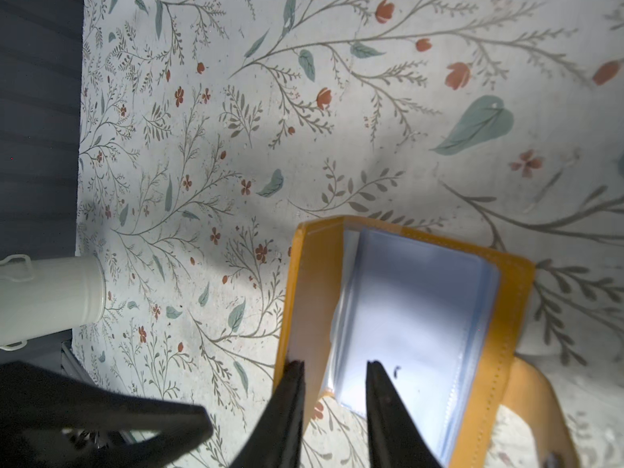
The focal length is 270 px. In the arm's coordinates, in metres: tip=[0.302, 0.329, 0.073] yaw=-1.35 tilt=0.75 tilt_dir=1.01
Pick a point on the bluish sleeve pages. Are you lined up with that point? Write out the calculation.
Bluish sleeve pages: pixel (413, 312)
Going straight down, the gripper lands at: (384, 335)
Gap right in the picture ≈ 0.014 m
Gap up in the picture ≈ 0.012 m
Picture right, in the arm's axes = (cos(yaw), sin(yaw)) = (cos(-1.35), sin(-1.35)) = (0.219, -0.976)
Picture up, in the arm's axes = (-sin(yaw), cos(yaw)) = (0.976, 0.219)
Move = gap right · picture right + gap up · picture up = 0.014 · (0.219, -0.976) + 0.012 · (0.976, 0.219) = (0.015, -0.011) m
Target = tip + move = (0.302, 0.329) + (0.015, -0.011) = (0.317, 0.318) m
Distance to move = √(0.015² + (-0.011)²) = 0.019 m
Lined up (within 0.02 m)? 0.019 < 0.02, so yes
